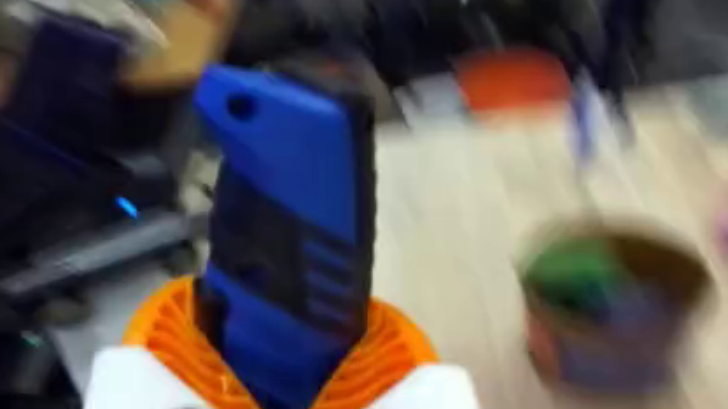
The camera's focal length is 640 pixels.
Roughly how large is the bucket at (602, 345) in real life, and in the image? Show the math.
Physical size ≈ 13.9 cm
Edges: (615, 226), (615, 390)
Size in the image = 390 − 226 = 164 px
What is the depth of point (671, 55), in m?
2.392
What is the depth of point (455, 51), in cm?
272.5
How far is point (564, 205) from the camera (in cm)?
72.6
